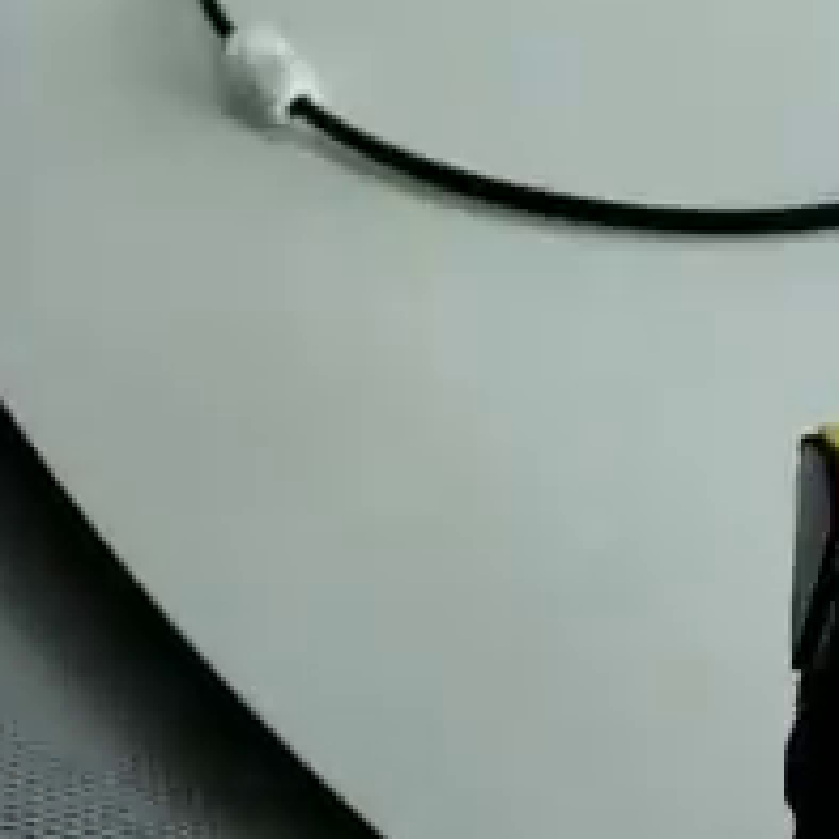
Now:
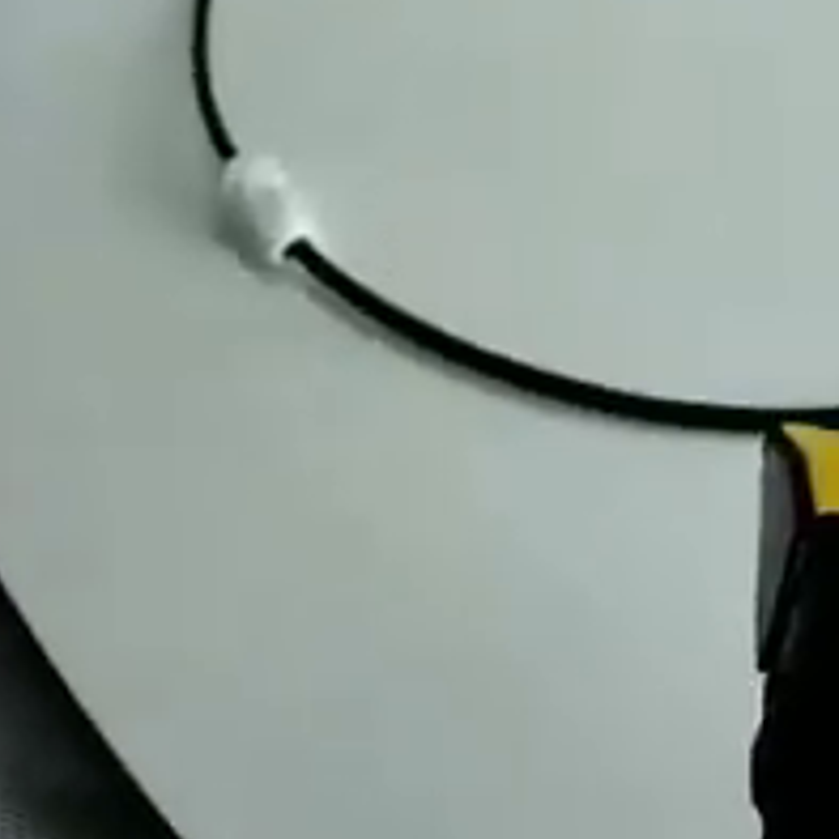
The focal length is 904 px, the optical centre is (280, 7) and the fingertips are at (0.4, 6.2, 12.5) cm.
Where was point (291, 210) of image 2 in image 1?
[292, 73]
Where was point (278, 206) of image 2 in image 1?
[280, 69]
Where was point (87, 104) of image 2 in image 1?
[89, 10]
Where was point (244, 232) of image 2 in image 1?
[248, 96]
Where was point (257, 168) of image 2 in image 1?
[258, 38]
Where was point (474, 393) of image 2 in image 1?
[473, 218]
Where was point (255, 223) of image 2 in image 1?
[258, 85]
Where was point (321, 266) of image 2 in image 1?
[324, 118]
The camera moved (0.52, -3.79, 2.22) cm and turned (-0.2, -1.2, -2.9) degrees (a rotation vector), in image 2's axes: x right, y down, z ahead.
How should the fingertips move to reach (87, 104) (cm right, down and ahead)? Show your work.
In image 1: (89, 10)
Lens distortion: small
Corrected for the turn = (89, 10) rotated by (0.2, 1.2, 2.9) degrees = (109, -2)
Shift in y = -2 - 104 = -106 px
Pixels from centre = -2 - 7 = -9 px
Depth = (focal length * move down - pixels from centre * move ahead) / shift = (904 * (-3.79) - (-9) * 2.22) / (-106) = (-3426.16 - (-19.98)) / (-106) = -3406.18 / (-106) = 32.1 cm
Right of the camera = (x - centre x) * depth / focal length = (87 - 280) * 32.1 / 904 = -6.9 cm
Down from the camera = (y - centre y) * depth / focal length = (104 - 7) * 32.1 / 904 = 3.4 cm
From the fingertips = (right, down, depth) - fingertips = (-6.9, 3.4, 32.1) - (0.4, 6.2, 12.5) = (-7.3, -2.8, 19.6) cm
Would the fingertips close on that exact spot? no
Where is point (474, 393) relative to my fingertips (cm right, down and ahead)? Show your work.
In image 1: (473, 218)
Lens distortion: too large to triangulate
Depth by eye ~ 20.1 cm
Right of the camera ~ 4.7 cm
Down from the camera ~ 9.3 cm
From the fingertips = (right, down, depth) - fingertips = (4.7, 9.3, 20.1) - (0.4, 6.2, 12.5) = (4.3, 3.1, 7.6) cm
Would the fingertips close on that exact spot? no
